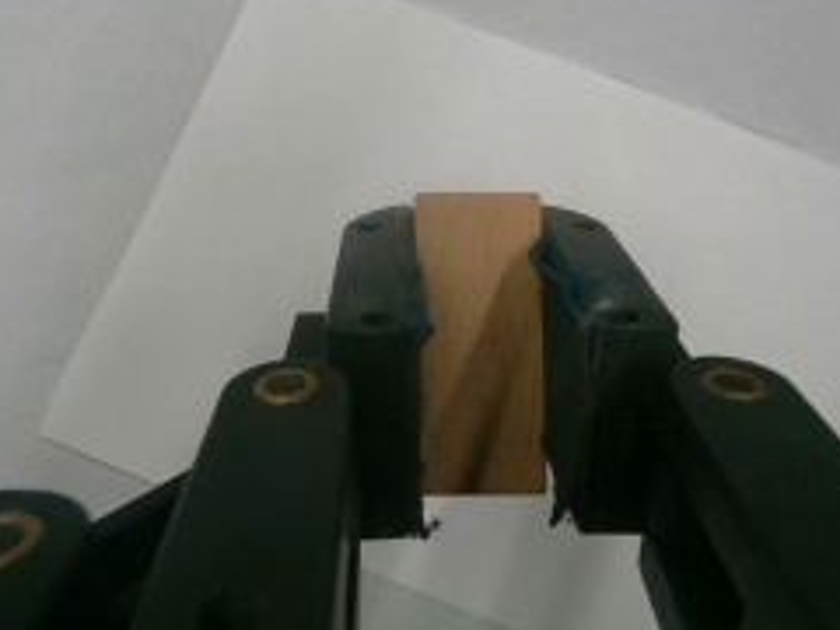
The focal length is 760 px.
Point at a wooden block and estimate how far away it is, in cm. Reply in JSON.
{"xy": [477, 229], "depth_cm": 9.9}
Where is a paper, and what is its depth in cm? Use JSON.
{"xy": [372, 103], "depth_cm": 14.9}
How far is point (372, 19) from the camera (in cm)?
15.1
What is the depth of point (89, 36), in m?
0.149
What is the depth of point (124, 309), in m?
0.142
